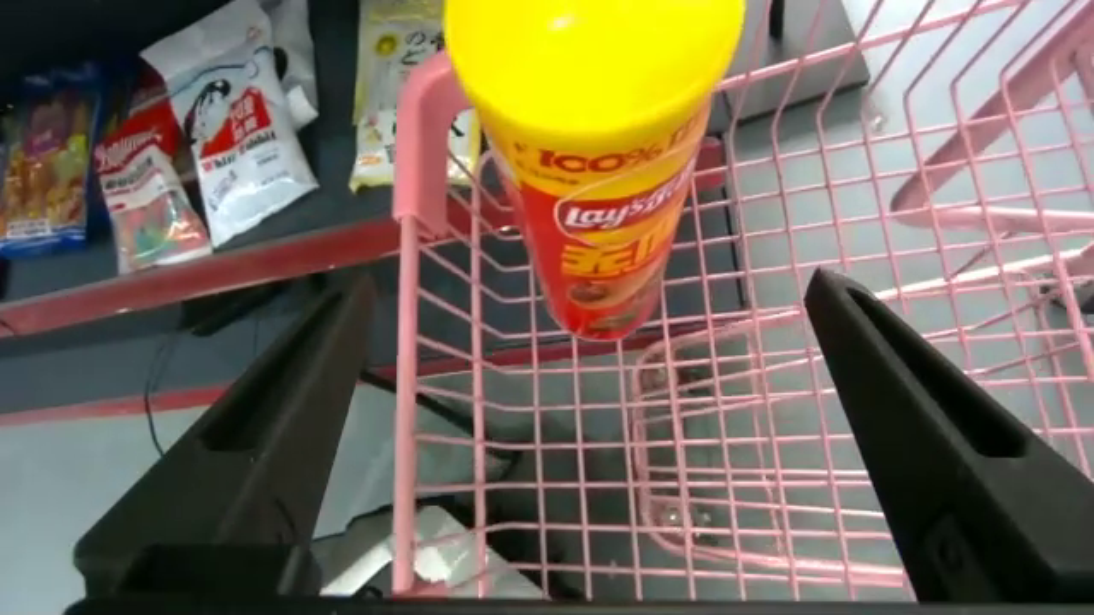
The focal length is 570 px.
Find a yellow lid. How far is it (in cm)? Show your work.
Location: (587, 69)
Edge pixels: (457, 70), (725, 70)
Span in the image = 725 - 457 = 268 px
Physical span: about 6.1 cm
Depth = focal length * physical span / span in the image = 570 * 6.1 / 268 = 13.0 cm
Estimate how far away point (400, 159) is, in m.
0.250
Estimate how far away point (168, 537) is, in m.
0.065
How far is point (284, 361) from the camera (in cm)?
9.6
